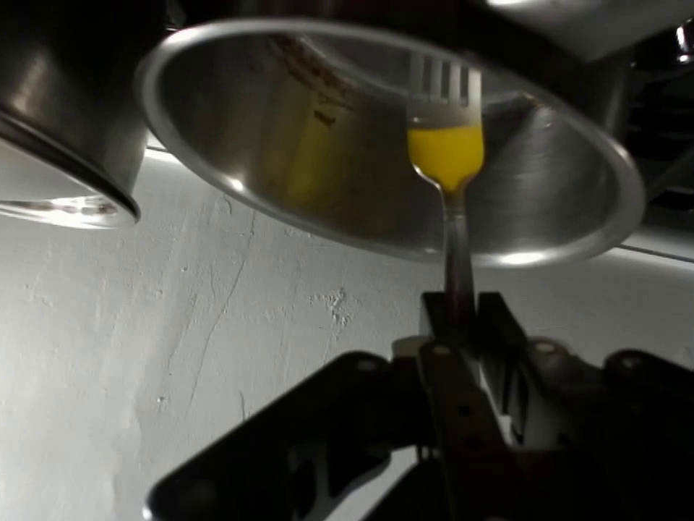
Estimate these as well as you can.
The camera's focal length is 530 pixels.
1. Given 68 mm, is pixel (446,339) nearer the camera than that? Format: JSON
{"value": false}
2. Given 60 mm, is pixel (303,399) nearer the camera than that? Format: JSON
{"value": false}
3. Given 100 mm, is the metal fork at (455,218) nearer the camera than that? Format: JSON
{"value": false}
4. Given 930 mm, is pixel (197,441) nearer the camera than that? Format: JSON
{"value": true}
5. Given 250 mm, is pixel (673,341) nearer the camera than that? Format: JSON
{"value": false}
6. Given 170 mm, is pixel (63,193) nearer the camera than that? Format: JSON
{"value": false}
